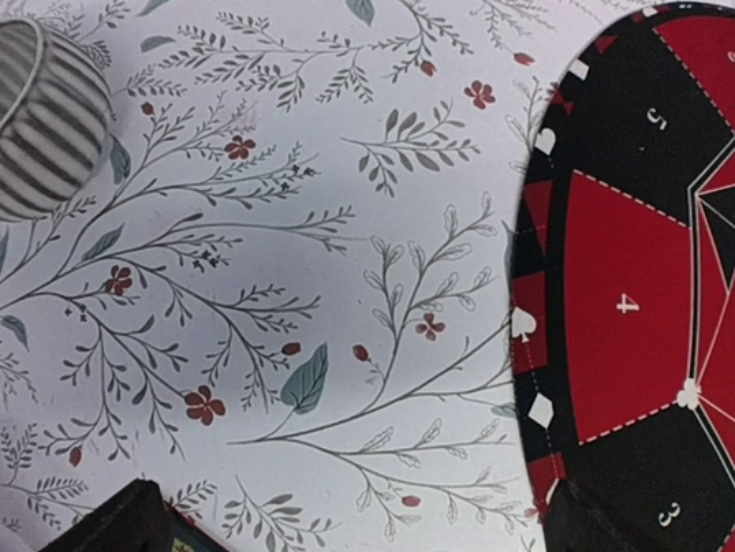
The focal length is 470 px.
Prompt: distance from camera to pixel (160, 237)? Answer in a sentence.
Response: Relative to the camera, pixel (160, 237) sits at a depth of 8.4 inches.

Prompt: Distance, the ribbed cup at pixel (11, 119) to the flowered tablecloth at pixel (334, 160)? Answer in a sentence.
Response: The distance from the ribbed cup at pixel (11, 119) to the flowered tablecloth at pixel (334, 160) is 5.9 inches.

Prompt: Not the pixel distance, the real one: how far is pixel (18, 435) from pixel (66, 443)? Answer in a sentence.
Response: The actual distance between pixel (18, 435) and pixel (66, 443) is close to 1.4 inches.

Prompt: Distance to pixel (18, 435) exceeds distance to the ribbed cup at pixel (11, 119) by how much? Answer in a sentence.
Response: In this image, pixel (18, 435) is behind the ribbed cup at pixel (11, 119) by roughly 2.0 inches.

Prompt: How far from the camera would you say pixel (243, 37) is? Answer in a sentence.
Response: Pixel (243, 37) lies at roughly 9.3 inches from the camera.

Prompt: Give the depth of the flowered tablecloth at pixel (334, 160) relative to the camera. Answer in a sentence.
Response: In camera coordinates, the flowered tablecloth at pixel (334, 160) has a depth of 8.7 inches.

